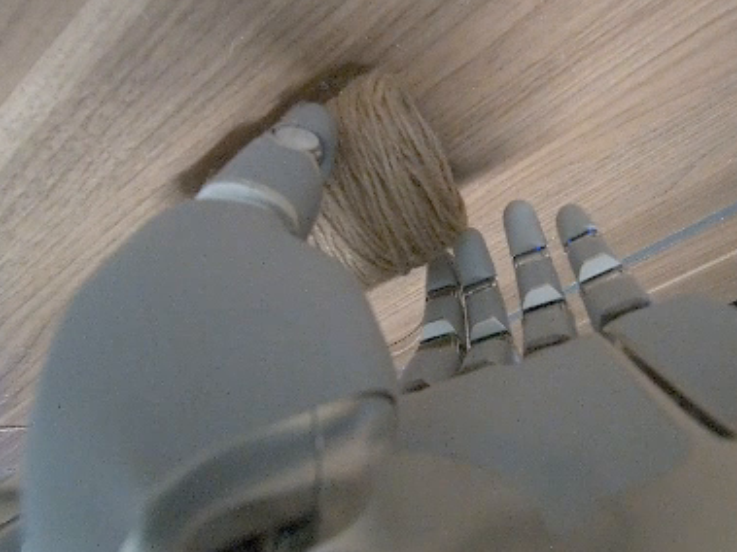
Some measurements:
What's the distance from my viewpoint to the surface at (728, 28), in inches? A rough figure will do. The depth is 7 inches.
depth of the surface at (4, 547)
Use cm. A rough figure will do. Approximately 45 centimetres.
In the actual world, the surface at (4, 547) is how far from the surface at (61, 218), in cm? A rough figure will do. roughly 41 centimetres
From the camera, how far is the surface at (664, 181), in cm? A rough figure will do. Approximately 26 centimetres.
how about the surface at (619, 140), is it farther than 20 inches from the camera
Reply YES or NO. NO.
